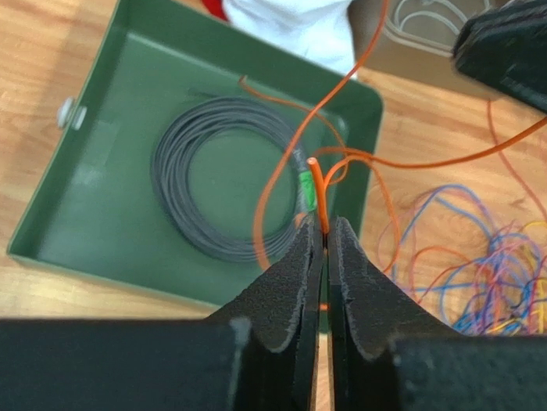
To center on the green tray seen at 114,82, the arm must translate left.
Only counting the approach direction, the green tray seen at 114,82 is forward of the fingertip plane by 7.8 in.
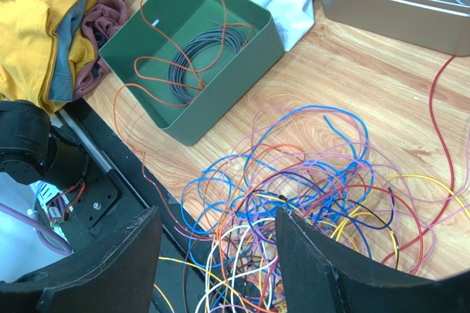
To center on the black coil seen at 202,57, the arm must translate left.
Only counting the approach direction, the snarl seen at 292,188 is forward of the fingertip plane by 5.3 in.
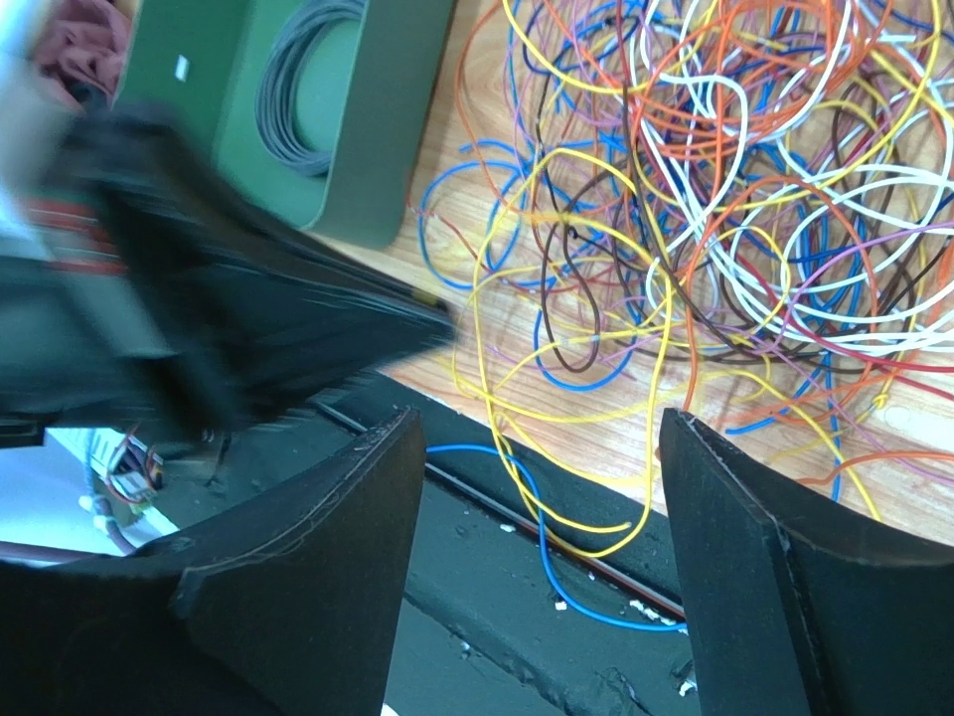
To center on the snarl seen at 810,195, the arm must translate right.
Only counting the approach direction, the snarl seen at 810,195 is forward of the fingertip plane by 5.3 in.
